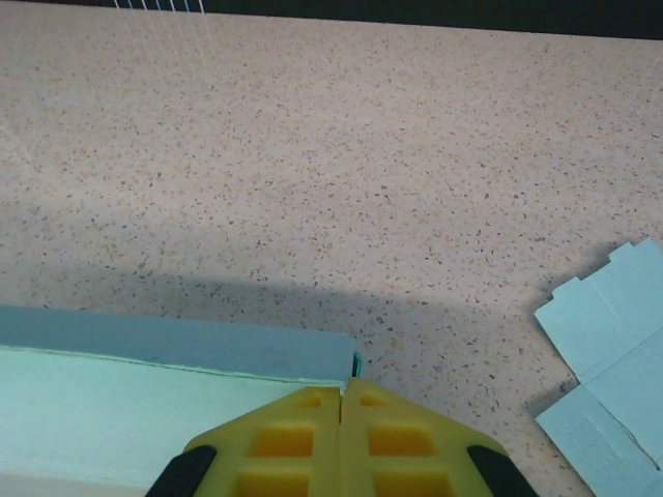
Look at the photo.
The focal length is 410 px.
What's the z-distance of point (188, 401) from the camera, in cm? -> 10 centimetres
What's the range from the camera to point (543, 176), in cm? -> 29 centimetres
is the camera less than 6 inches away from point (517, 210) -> no
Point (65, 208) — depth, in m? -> 0.29 metres
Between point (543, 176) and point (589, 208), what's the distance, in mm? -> 39 millimetres
